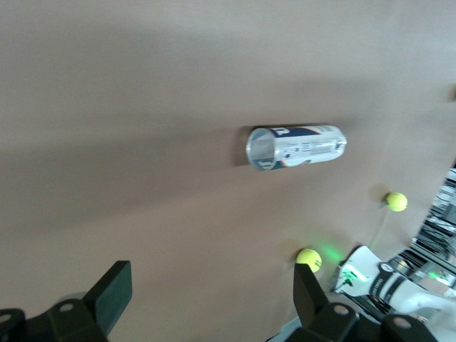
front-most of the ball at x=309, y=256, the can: The can
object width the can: 70 millimetres
